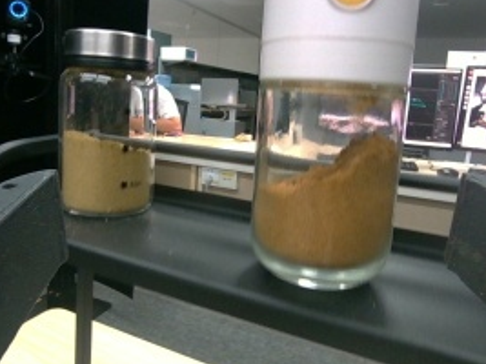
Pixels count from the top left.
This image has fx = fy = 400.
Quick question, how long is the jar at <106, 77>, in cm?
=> Approx. 10.0cm.
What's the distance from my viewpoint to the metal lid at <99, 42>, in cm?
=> Approx. 21.3cm.
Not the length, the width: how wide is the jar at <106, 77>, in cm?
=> Approx. 5.3cm.
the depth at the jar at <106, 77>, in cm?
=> Approx. 21.5cm.
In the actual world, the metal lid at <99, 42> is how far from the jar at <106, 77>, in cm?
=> Approx. 1.9cm.
